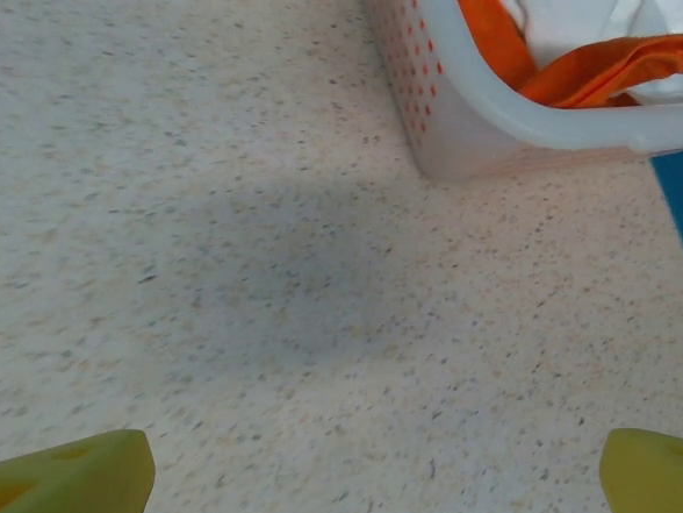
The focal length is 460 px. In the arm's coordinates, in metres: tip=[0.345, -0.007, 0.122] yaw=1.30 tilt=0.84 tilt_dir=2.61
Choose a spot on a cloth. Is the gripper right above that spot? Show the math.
Cloth: at (588, 78)
Going straight down, the gripper lands at: (303, 448)
Gap right in the image ≈ 0.083 m
Gap up in the image ≈ 0.126 m
Image right, in the arm's axes = (cos(yaw), sin(yaw)) = (cos(1.30), sin(1.30)) = (0.267, 0.964)
Image up, in the arm's axes = (-sin(yaw), cos(yaw)) = (-0.964, 0.267)
Move = gap right × image right + gap up × image up = 0.083 × (0.267, 0.964) + 0.126 × (-0.964, 0.267) = (-0.099, 0.114) m
Goal = tip + move = (0.345, -0.007) + (-0.099, 0.114) = (0.246, 0.107) m
Length of the move = √((-0.099)² + 0.114²) = 0.151 m
Lined up (within 0.02 m)? 0.151 ≥ 0.02, so no
